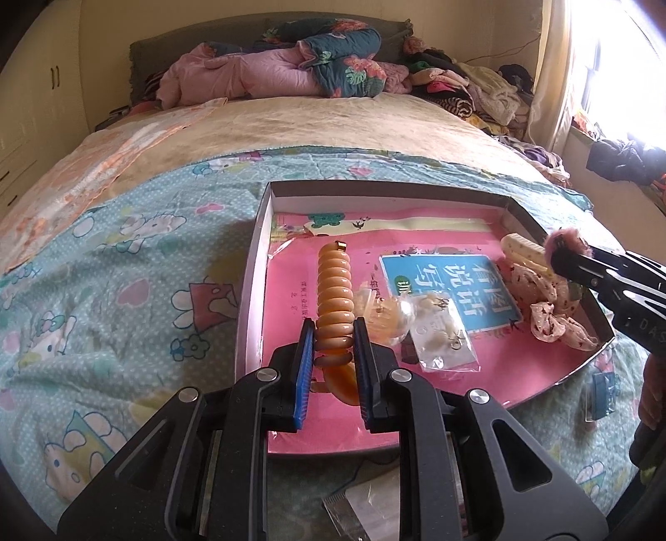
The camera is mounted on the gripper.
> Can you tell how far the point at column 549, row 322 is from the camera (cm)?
about 14.5 cm
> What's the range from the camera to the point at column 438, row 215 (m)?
about 0.271 m
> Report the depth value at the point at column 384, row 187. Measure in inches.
about 10.0 in
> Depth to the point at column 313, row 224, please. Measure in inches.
about 9.8 in
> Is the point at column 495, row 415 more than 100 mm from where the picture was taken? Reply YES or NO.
NO
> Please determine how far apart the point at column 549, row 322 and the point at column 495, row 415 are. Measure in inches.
about 6.2 in
